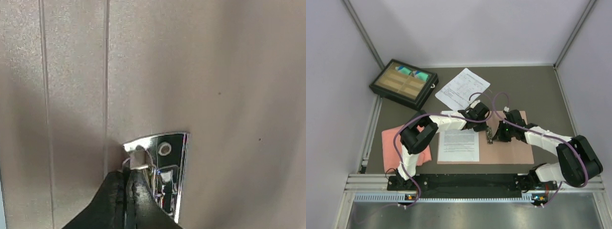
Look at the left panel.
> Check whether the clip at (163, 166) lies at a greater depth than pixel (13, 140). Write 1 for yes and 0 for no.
1
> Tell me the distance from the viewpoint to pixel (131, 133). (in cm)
14.4 cm.
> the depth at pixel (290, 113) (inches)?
7.5 in.
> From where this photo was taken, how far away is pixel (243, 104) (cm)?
17.0 cm.
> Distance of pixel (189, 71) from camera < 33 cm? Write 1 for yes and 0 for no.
1
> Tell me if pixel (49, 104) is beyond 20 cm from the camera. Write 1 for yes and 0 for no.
0
